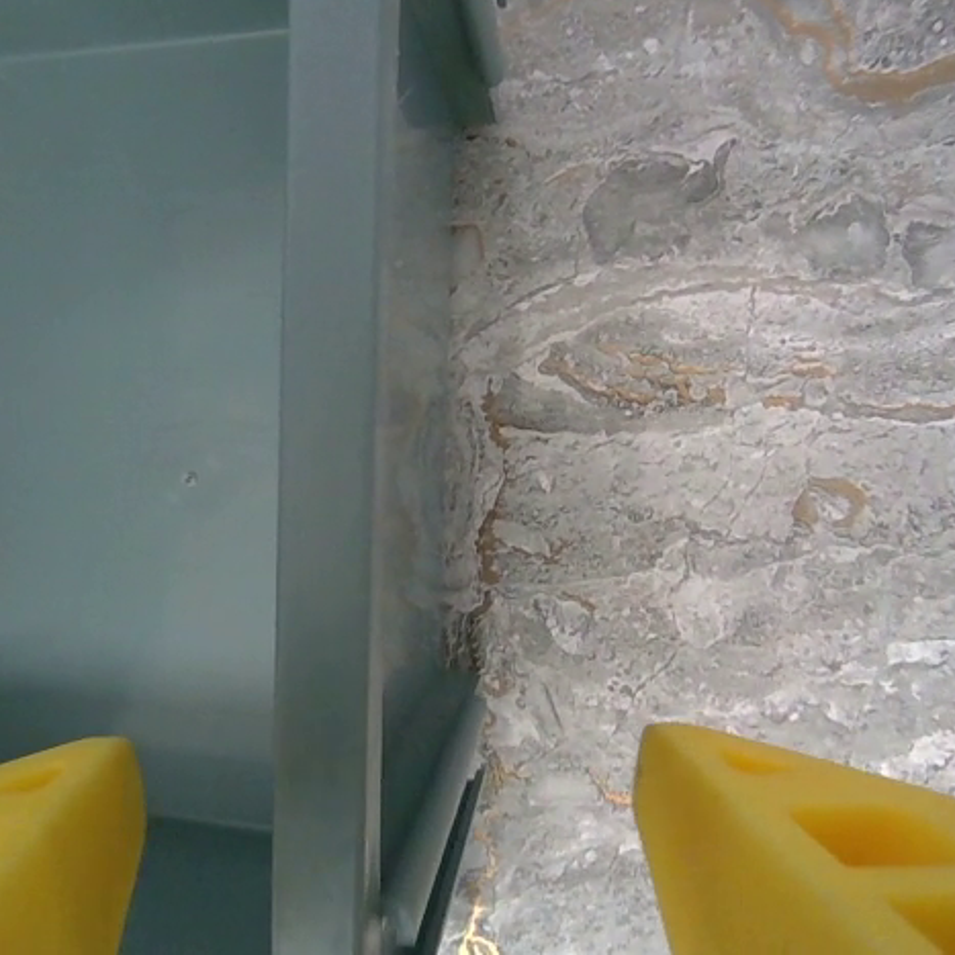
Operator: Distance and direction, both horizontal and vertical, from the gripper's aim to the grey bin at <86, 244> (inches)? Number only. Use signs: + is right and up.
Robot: [-3.0, +1.4]
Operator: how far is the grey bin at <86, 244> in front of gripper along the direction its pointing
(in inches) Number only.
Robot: 5.6
